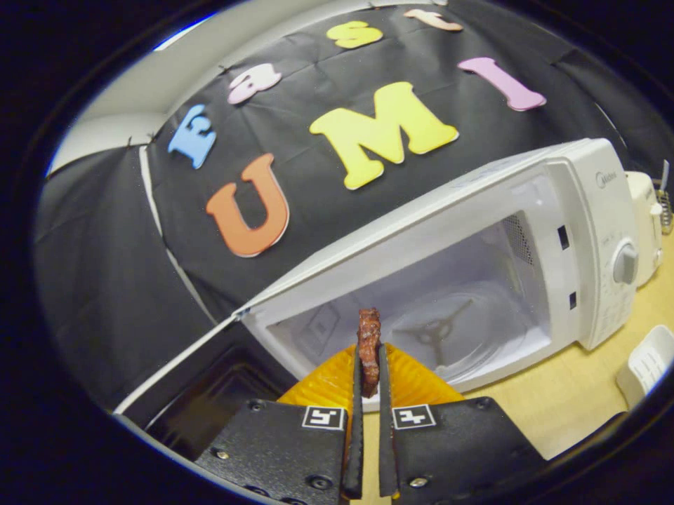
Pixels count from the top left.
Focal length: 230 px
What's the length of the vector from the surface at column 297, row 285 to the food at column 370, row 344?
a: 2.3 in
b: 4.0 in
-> b
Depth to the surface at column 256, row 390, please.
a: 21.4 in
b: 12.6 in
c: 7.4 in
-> c
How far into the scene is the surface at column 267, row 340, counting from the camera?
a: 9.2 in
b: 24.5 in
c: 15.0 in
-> a
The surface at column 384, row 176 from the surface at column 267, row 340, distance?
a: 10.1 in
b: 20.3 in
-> b
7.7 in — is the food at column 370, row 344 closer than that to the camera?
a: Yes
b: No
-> a
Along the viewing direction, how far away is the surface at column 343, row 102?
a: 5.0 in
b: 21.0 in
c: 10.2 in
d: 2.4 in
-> b
